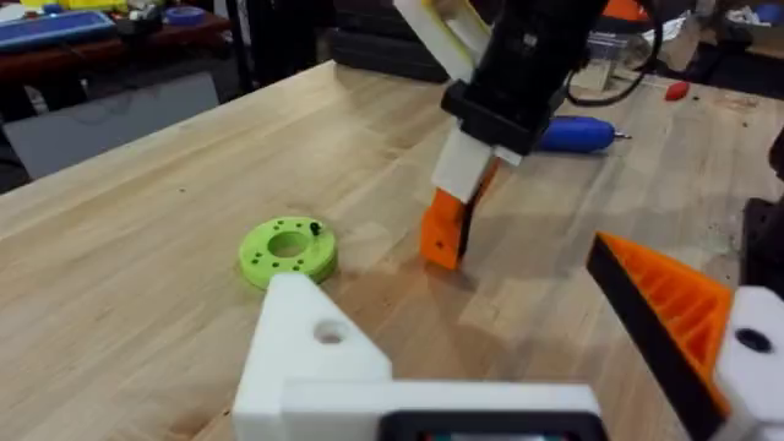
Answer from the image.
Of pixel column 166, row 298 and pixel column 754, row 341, pixel column 166, row 298 is lower.
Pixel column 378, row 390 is 22.6 cm above the table.
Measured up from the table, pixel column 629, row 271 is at 21.3 cm.
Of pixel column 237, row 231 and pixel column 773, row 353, pixel column 237, row 231 is lower.
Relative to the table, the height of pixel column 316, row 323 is 21.9 cm.
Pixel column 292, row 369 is 22.2 cm above the table.
